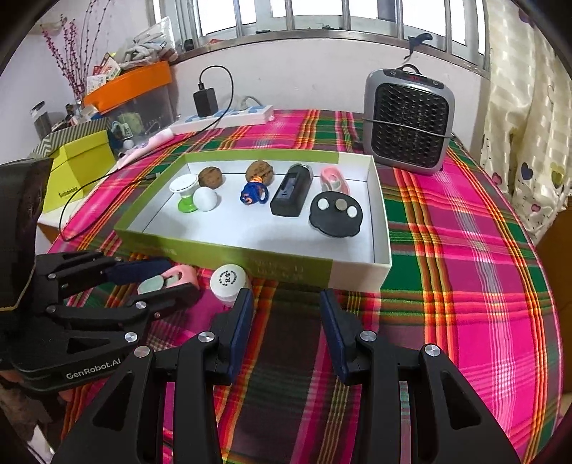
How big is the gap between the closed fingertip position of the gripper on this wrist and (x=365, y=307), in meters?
0.057

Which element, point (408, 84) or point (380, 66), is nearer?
point (408, 84)

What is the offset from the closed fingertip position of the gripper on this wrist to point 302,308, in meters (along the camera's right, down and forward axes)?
(0.011, 0.011, 0.015)

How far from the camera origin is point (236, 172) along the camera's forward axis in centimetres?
26.2

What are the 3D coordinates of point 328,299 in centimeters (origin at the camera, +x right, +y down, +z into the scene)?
(2.2, 3.0, 10.6)

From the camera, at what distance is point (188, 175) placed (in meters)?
0.216

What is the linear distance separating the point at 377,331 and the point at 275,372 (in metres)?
0.071

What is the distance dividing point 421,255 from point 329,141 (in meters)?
0.234

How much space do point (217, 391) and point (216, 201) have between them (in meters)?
0.177

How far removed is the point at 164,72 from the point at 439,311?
73.6 cm

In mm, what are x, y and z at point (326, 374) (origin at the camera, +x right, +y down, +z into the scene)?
(25, 82, 113)

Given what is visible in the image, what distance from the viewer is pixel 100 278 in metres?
0.125

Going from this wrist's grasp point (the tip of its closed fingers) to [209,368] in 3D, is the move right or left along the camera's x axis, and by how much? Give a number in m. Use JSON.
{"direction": "left", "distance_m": 0.028}

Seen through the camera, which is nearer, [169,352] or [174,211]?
[169,352]

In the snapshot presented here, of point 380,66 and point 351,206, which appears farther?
point 380,66

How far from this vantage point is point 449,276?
0.145m

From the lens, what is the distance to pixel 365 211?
20.2 cm

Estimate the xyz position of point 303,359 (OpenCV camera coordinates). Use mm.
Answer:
(12, 74, 121)

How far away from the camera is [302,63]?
1.374ft

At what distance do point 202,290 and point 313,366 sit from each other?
0.326 feet

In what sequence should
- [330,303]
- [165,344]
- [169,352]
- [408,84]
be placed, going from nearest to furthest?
[169,352] < [330,303] < [165,344] < [408,84]

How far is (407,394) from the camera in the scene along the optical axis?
95 mm

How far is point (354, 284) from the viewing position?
140mm

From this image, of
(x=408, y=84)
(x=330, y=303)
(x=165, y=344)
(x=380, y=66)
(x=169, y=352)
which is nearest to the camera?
(x=169, y=352)

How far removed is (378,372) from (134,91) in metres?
0.644

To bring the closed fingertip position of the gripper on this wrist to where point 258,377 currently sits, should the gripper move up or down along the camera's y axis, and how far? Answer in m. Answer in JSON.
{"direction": "down", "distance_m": 0.048}

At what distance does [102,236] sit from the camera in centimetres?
21.7
